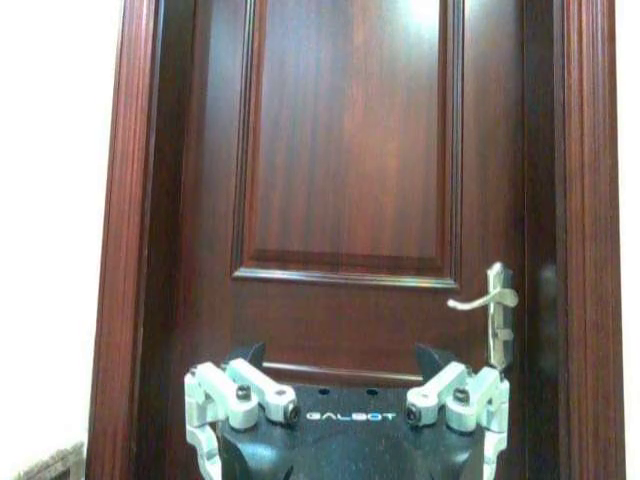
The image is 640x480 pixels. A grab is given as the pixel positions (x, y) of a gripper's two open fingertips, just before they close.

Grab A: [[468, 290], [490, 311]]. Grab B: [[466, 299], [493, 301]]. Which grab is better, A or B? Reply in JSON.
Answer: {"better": "A", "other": "too_narrow"}

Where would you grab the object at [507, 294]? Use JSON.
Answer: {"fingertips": [[476, 289], [478, 313]]}

